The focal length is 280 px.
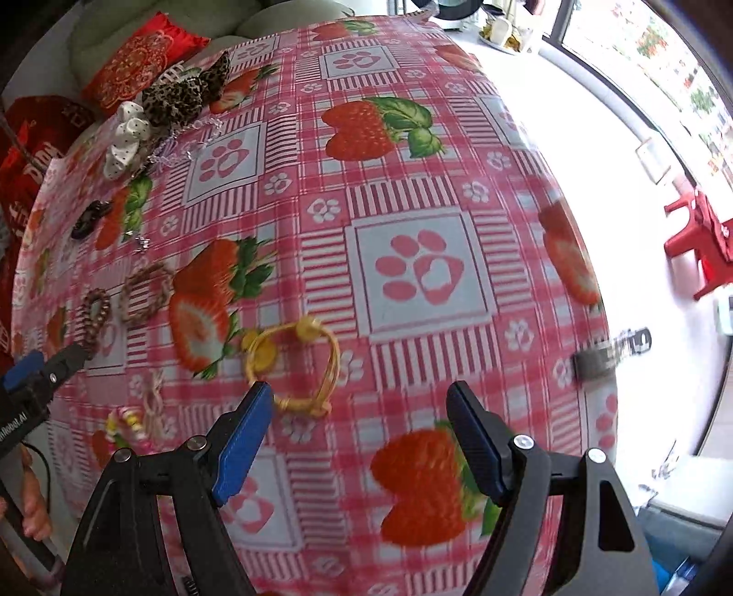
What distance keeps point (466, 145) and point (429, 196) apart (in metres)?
0.061

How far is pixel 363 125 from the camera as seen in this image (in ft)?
0.583

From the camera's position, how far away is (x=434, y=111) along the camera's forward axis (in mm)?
177

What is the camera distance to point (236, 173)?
179 mm

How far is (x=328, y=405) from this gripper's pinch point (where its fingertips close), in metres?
0.022

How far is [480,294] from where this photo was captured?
0.145 meters

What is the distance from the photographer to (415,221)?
15.7 cm

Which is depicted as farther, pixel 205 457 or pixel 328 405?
pixel 328 405

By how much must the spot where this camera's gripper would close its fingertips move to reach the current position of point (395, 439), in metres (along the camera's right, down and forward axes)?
(0.017, 0.028, 0.003)

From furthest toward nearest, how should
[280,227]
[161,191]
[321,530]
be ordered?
[161,191]
[280,227]
[321,530]

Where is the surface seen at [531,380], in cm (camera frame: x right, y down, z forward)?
(9.6, 3.8, 13.3)

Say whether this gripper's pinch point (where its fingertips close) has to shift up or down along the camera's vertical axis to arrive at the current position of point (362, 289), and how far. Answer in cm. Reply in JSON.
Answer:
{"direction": "up", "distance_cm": 4.9}

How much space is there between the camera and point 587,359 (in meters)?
0.130

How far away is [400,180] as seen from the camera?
164 mm

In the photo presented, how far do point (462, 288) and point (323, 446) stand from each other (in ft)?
0.369

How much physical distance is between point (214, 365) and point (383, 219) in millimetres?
132

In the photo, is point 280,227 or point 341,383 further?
point 280,227

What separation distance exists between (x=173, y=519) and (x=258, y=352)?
152mm

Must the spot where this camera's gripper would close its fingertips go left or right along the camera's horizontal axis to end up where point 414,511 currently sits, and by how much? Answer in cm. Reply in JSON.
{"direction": "right", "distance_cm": 2.9}

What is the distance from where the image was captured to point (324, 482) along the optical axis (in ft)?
0.428

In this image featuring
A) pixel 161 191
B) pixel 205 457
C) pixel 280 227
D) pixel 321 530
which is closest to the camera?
pixel 205 457

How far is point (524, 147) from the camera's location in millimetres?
164

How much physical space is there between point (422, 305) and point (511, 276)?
0.057 m

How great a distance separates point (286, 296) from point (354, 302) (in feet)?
0.125

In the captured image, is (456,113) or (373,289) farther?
(456,113)

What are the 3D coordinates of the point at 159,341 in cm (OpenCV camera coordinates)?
(-13.7, 1.9, 15.7)

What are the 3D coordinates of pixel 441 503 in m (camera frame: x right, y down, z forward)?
(0.044, 0.103, 0.122)
